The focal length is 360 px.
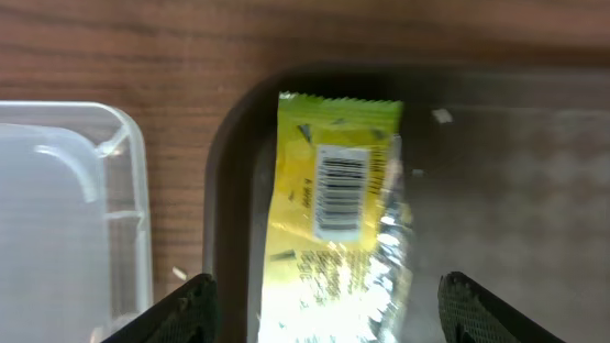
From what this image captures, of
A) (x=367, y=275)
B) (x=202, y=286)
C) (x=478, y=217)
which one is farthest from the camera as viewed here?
(x=478, y=217)

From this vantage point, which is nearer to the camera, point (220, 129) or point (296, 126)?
point (296, 126)

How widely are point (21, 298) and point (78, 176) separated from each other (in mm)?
61

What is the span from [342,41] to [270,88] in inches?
1.43

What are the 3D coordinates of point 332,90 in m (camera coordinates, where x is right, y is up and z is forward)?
(0.012, 0.034, 0.149)

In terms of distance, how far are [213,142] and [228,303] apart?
0.230 ft

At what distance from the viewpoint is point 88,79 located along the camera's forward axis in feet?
0.531

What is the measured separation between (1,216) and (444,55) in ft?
0.657

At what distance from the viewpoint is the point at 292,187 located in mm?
129

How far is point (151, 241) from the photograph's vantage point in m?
0.159

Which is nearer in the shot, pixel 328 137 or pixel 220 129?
pixel 328 137

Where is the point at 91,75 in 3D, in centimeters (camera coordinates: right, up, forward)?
(-9.4, 4.3, 16.2)

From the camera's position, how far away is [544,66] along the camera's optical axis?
140mm

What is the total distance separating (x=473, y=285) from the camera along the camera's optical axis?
0.262ft

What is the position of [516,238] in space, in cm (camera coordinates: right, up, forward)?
(8.9, -2.8, 14.5)

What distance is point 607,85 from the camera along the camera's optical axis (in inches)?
5.42

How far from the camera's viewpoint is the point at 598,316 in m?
0.143

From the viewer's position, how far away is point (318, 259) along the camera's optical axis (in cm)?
12.5

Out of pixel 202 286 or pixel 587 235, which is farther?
pixel 587 235

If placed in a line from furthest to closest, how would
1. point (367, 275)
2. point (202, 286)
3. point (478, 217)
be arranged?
point (478, 217) > point (367, 275) > point (202, 286)

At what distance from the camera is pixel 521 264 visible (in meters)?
0.145

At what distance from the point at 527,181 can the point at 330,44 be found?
0.330ft

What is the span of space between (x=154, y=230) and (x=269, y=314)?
0.066 metres
